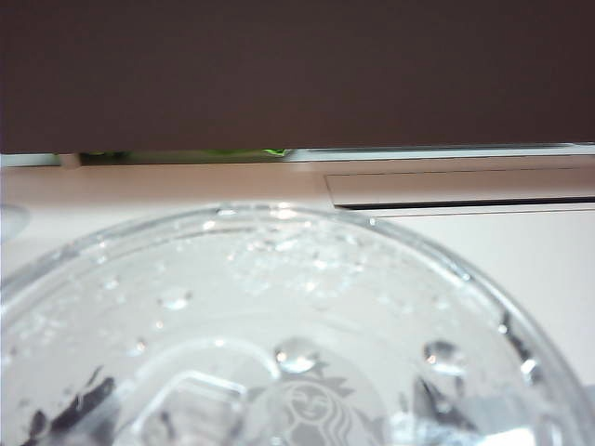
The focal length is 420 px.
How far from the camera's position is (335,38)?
47.2 centimetres

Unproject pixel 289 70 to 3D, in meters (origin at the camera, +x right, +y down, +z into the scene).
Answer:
(-0.018, -0.177, 0.487)

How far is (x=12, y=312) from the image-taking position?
30.1 cm

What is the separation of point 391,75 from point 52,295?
41.4 centimetres

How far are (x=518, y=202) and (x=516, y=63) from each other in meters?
0.172

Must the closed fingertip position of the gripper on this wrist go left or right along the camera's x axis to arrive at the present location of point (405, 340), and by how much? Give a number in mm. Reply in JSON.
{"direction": "right", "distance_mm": 76}

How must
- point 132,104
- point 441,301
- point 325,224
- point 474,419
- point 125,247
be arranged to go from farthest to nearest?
1. point 132,104
2. point 325,224
3. point 125,247
4. point 441,301
5. point 474,419

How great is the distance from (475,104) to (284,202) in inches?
10.94

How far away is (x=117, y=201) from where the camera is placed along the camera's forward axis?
1.476ft

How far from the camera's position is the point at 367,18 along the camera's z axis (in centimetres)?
46.3

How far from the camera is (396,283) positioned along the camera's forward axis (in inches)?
13.39

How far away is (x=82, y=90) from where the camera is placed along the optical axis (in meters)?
0.477

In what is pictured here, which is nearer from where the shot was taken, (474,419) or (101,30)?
(474,419)

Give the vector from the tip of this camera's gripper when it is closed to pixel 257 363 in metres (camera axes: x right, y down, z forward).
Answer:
(-0.020, 0.049, 0.168)

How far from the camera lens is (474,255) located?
0.375 m

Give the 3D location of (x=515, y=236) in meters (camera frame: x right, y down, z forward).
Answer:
(0.201, 0.012, 0.405)

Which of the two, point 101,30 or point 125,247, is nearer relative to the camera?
point 125,247

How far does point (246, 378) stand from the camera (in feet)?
0.830

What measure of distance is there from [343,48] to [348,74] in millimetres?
30

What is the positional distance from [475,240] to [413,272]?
0.086 m

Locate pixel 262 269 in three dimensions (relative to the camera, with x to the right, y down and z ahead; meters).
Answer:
(-0.036, 0.038, 0.350)

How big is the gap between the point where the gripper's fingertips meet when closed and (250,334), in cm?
19.5

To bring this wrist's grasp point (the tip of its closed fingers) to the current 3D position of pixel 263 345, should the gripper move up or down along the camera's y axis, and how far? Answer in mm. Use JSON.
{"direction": "down", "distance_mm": 41}

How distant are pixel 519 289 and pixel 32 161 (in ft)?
1.858

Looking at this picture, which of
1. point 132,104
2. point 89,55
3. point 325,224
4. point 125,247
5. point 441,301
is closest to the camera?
point 441,301

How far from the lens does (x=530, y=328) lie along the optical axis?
11.68 inches
